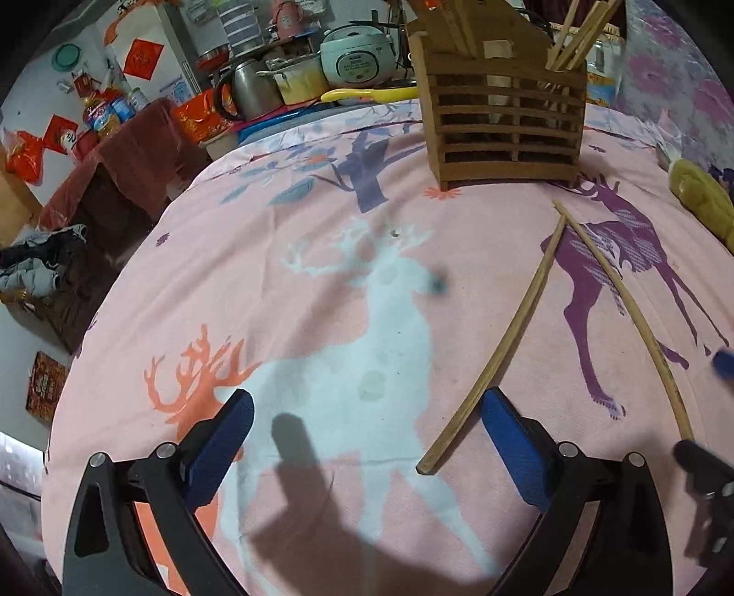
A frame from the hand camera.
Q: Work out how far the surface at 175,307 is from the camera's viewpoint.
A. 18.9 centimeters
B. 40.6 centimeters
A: A
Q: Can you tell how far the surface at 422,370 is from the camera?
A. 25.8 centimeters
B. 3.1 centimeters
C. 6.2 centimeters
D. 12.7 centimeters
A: D
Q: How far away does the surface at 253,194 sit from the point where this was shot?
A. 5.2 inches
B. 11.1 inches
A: B
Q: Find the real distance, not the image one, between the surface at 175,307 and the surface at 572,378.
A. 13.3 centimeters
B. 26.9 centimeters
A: B
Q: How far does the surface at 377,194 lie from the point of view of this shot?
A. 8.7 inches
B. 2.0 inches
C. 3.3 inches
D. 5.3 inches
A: A
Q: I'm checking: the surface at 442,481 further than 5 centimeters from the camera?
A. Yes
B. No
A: A
